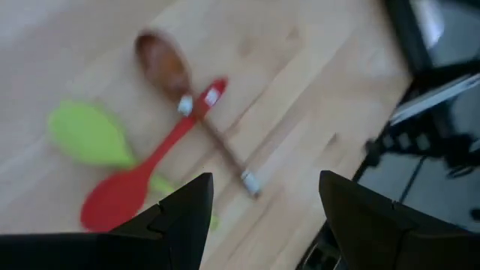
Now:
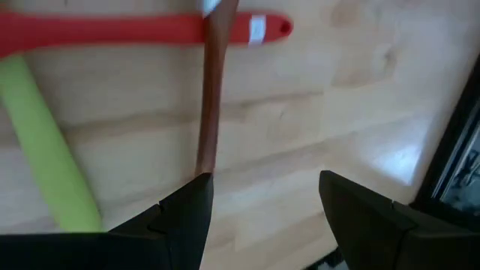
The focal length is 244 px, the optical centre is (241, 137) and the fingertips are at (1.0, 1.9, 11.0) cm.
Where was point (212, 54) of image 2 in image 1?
[203, 119]
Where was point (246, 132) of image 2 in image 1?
[245, 134]
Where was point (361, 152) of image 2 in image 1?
[335, 85]
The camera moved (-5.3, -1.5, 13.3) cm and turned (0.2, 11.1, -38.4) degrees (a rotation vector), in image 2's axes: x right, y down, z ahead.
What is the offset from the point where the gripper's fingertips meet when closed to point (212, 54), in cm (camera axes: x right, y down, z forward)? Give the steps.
Same point in image 1: (203, 119)
Lens distortion: small
Without the rotation = (203, 119) rotated by (-0.2, -11.1, 38.4) degrees = (177, 83)
Disparity in x = 177 − 212 = -35 px
Pixels from centre = 177 − 241 = -64 px
Depth = (focal length × move right − pixels from centre × move ahead) ÷ disparity = (244 × (-5.3) − (-64) × 13.3) ÷ (-35) = (-1293.2 − (-851.2)) ÷ (-35) = -442 ÷ (-35) = 12.6 cm
Right of the camera = (x − centre x) × depth ÷ focal length = (212 − 241) × 12.6 ÷ 244 = -1.5 cm
Down from the camera = (y − centre y) × depth ÷ focal length = (54 − 137) × 12.6 ÷ 244 = -4.3 cm
From the fingertips = (right, down, depth) − fingertips = (-1.5, -4.3, 12.6) − (1.0, 1.9, 11.0) = (-2.5, -6.2, 1.6) cm
Between the fingers? no
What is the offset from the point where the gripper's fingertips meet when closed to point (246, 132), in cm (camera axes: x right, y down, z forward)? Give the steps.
Same point in image 1: (245, 134)
Lens distortion: small
Without the rotation = (245, 134) rotated by (-0.2, -11.1, 38.4) degrees = (202, 122)
Disparity in x = 202 − 246 = -44 px
Pixels from centre = 202 − 241 = -39 px
Depth = (focal length × move right − pixels from centre × move ahead) ÷ disparity = (244 × (-5.3) − (-39) × 13.3) ÷ (-44) = (-1293.2 − (-518.7)) ÷ (-44) = -774.5 ÷ (-44) = 17.6 cm
Right of the camera = (x − centre x) × depth ÷ focal length = (246 − 241) × 17.6 ÷ 244 = 0.4 cm
Down from the camera = (y − centre y) × depth ÷ focal length = (132 − 137) × 17.6 ÷ 244 = -0.4 cm
From the fingertips = (right, down, depth) − fingertips = (0.4, -0.4, 17.6) − (1.0, 1.9, 11.0) = (-0.6, -2.3, 6.6) cm
Between the fingers? no
